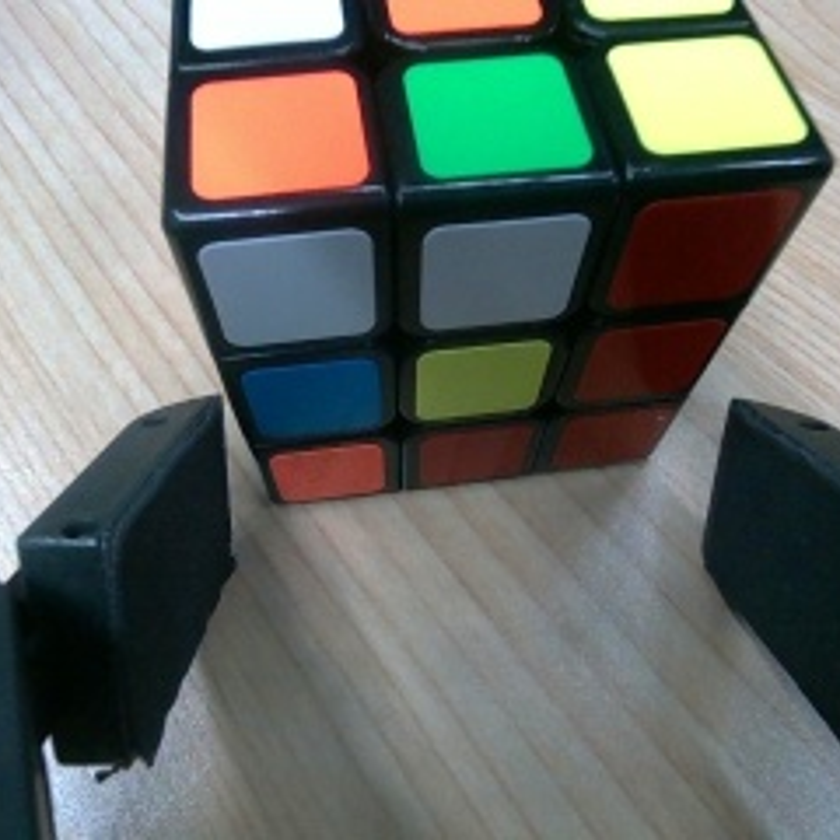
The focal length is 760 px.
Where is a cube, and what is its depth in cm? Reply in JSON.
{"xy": [491, 183], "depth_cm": 5.4}
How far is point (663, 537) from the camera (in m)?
0.105
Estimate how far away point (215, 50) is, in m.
0.060
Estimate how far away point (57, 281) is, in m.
0.128
